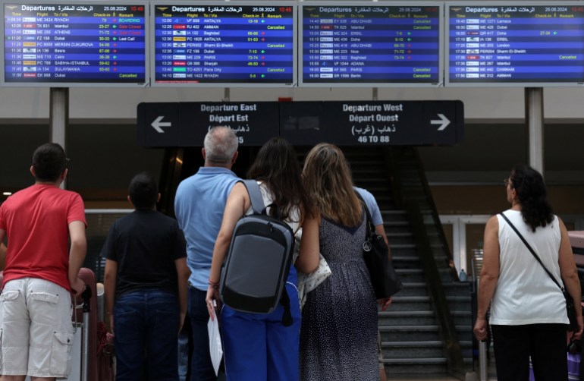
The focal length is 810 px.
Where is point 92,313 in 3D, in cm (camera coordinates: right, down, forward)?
(-126, 78, 510)

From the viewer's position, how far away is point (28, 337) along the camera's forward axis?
4.16 meters

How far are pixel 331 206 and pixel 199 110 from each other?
3.29 m

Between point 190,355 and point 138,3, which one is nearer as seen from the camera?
point 190,355

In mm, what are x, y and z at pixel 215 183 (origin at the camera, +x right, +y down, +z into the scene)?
(-396, -37, 4188)

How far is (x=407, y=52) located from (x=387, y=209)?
181 inches

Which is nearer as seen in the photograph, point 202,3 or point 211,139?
point 211,139

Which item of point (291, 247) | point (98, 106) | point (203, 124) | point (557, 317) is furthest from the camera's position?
point (98, 106)

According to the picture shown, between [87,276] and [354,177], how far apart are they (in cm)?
763

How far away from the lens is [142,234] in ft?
15.7

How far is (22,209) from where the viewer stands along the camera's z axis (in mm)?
4293

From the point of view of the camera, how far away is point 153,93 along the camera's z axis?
899cm

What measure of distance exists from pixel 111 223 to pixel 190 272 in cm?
401

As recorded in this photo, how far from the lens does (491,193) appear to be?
16156 mm

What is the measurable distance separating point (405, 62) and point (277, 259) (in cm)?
403

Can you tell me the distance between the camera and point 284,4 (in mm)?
7168

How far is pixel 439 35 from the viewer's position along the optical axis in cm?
722

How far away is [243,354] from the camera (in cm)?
366

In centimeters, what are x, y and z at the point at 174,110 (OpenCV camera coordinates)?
(-103, -70, 705)

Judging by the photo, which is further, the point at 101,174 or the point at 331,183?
the point at 101,174

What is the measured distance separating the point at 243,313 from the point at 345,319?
1.82 feet

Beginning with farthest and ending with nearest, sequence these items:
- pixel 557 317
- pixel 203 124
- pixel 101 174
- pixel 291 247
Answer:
pixel 101 174 → pixel 203 124 → pixel 557 317 → pixel 291 247

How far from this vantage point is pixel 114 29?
7086mm
